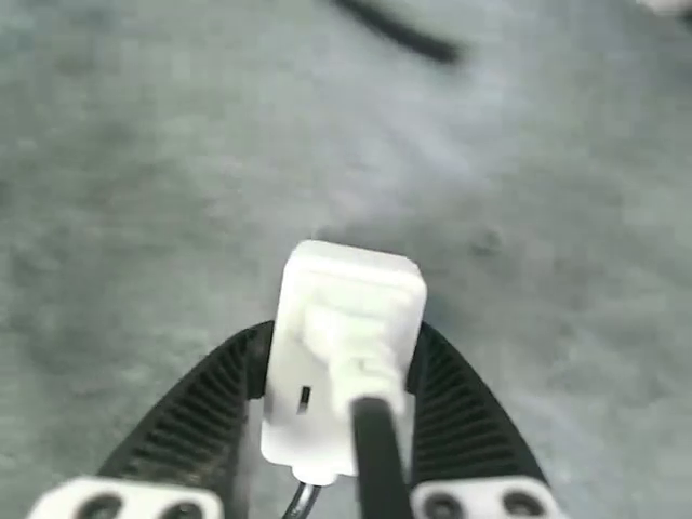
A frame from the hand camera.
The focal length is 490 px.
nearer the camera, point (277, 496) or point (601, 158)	Point (601, 158)
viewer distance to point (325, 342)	107 mm
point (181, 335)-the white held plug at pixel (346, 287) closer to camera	The white held plug at pixel (346, 287)
